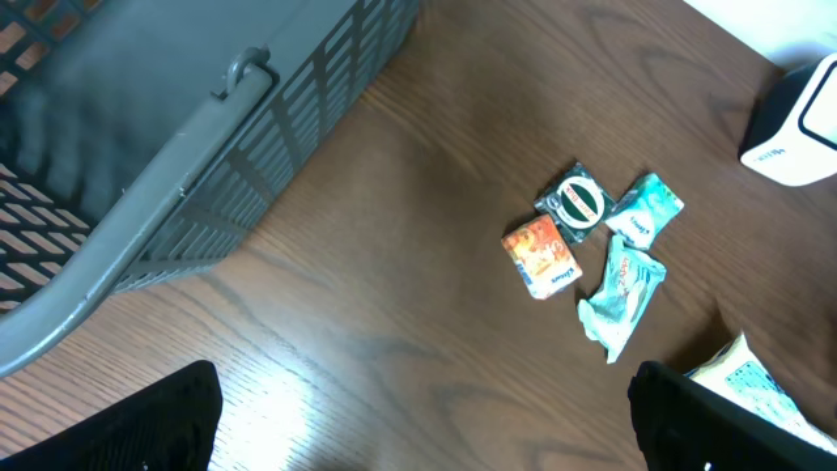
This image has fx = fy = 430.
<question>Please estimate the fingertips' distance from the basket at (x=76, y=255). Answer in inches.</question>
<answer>5.0 in.</answer>
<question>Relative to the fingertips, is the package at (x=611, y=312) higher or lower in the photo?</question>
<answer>Higher.</answer>
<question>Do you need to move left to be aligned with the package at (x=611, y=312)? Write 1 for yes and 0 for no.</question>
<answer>0</answer>
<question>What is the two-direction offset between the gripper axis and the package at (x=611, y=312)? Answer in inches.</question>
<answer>7.8 in to the right / 7.6 in down.</answer>
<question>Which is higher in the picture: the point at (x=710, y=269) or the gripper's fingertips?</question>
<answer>The point at (x=710, y=269).</answer>
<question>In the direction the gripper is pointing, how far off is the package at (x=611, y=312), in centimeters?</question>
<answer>29.1 cm.</answer>
